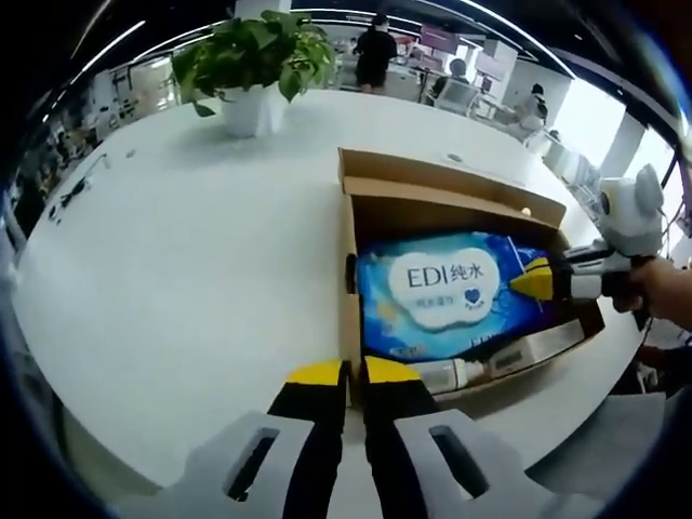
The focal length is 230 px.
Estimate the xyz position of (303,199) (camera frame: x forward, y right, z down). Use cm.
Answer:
(30.7, -7.2, -8.1)

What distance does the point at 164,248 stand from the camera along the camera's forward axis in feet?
0.739

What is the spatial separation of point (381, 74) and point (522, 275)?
2.877 m

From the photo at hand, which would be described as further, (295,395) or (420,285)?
(420,285)

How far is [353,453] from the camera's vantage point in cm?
13.4

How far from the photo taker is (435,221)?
0.676 ft

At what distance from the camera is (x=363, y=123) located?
1.755 feet

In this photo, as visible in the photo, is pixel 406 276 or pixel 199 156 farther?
pixel 199 156

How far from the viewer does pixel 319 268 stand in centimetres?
24.1

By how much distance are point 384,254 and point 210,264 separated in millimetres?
193

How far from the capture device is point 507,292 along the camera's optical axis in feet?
0.604

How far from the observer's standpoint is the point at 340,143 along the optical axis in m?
0.435

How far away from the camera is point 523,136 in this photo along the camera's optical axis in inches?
89.96

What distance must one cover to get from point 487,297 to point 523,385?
0.130 metres

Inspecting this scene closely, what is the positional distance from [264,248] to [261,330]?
98 mm

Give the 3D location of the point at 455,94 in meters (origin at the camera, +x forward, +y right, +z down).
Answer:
(1.881, 1.129, -1.815)

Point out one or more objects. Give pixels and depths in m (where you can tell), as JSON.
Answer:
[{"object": "white tabletop", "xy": [162, 249], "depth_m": 0.224}, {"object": "potted plant", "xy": [254, 60]}]

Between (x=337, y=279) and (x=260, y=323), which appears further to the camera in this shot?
(x=337, y=279)
